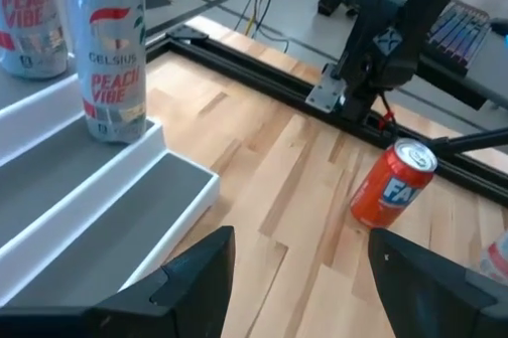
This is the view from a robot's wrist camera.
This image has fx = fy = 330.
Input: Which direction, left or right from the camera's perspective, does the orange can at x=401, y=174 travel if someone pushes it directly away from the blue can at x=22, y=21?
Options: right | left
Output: right
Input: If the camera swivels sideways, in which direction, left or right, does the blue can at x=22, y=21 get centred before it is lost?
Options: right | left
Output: left
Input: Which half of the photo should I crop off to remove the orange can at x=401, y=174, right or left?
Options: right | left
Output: right
